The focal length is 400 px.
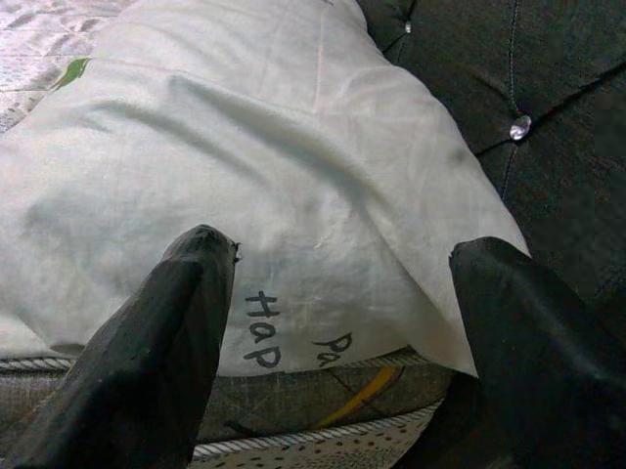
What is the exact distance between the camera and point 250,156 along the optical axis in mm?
206

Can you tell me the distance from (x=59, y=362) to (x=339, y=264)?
0.179 meters

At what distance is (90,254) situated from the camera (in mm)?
203

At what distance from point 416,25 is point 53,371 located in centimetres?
47.8

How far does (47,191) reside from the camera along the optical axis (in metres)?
0.207

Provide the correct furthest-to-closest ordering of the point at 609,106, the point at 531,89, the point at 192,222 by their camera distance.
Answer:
the point at 531,89 → the point at 609,106 → the point at 192,222

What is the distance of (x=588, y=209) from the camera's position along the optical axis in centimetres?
24.5

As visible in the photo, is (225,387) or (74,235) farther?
(225,387)

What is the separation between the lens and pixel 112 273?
0.670ft

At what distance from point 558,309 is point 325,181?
5.87 inches

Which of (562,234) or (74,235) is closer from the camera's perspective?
(74,235)

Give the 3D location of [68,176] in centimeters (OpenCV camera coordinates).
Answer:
(-12.8, -2.9, 20.7)

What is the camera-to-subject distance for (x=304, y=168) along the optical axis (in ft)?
0.676

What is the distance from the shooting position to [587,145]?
0.813 feet

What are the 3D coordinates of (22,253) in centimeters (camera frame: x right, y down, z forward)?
(-15.2, 1.1, 20.6)

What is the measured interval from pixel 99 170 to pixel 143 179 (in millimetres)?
25

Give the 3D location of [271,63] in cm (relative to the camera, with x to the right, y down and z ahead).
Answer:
(-2.8, -10.9, 25.7)

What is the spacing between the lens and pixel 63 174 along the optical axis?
0.208 meters

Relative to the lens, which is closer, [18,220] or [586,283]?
[18,220]

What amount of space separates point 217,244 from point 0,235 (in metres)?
0.184

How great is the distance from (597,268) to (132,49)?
33.2 centimetres

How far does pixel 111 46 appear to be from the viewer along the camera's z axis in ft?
0.931

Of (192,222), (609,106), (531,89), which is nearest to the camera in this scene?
(192,222)
